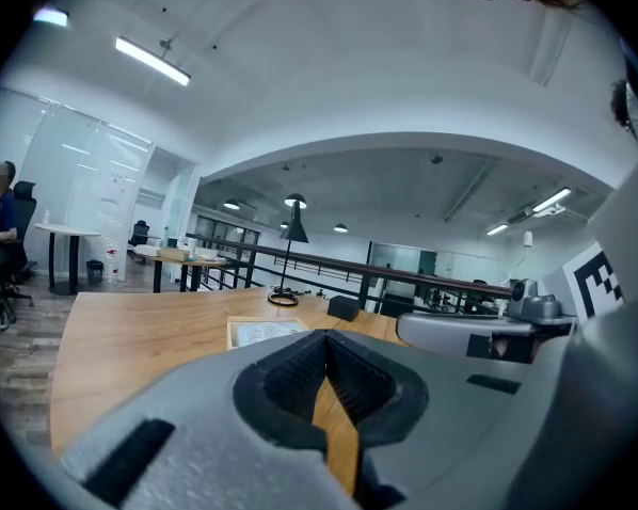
Along the viewing direction, how far away is pixel column 237, row 336 in millimetres? Roughly is fine.
253

Measure how much further back pixel column 328, row 248 is relative to pixel column 315, row 302. Use millimetres. Roughly is fine.
6827

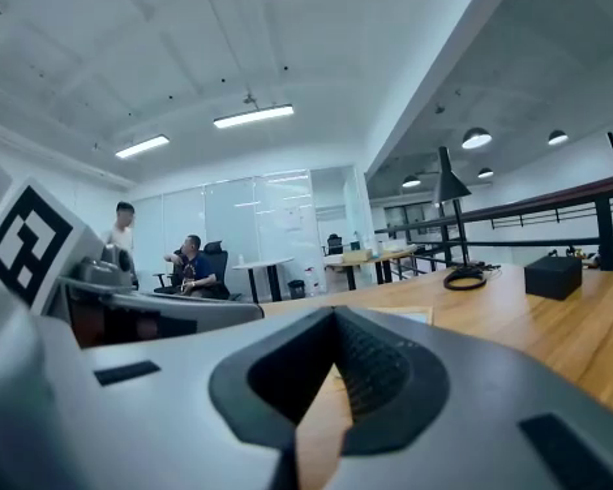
Along the viewing direction, how far away is pixel column 475, row 87 in millimetres? Roughly is fine.
2294

Measure how much further back pixel column 418, row 64 is relative to pixel column 506, row 283. Use millimetres. Roughly is fine.
644

